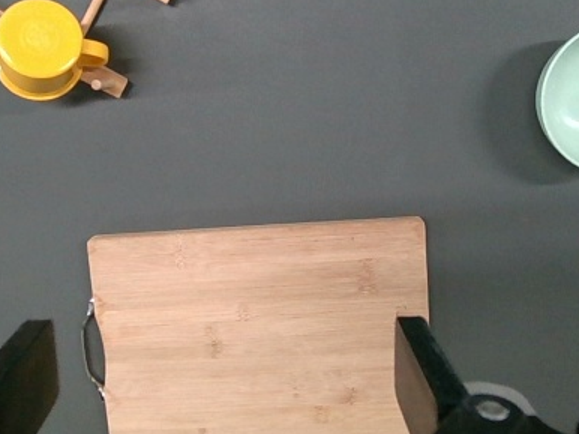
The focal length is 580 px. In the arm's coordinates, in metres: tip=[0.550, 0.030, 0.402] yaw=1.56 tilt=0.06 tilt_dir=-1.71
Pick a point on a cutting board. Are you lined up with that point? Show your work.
Cutting board: at (248, 335)
Spot straight below the gripper: (280, 165)
Gap right in the picture ≈ -0.035 m
Gap up in the picture ≈ -0.170 m
Picture right, in the arm's axes = (cos(yaw), sin(yaw)) = (cos(1.56), sin(1.56)) = (0.011, 1.000)
Picture up, in the arm's axes = (-sin(yaw), cos(yaw)) = (-1.000, 0.011)
Move = gap right · picture right + gap up · picture up = -0.035 · (0.011, 1.000) + (-0.170) · (-1.000, 0.011) = (0.170, -0.037) m
Goal = tip + move = (0.550, 0.030) + (0.170, -0.037) = (0.720, -0.007) m
Distance to move = √(0.170² + (-0.037)²) = 0.174 m
Lined up (within 0.02 m)? 0.174 ≥ 0.02, so no
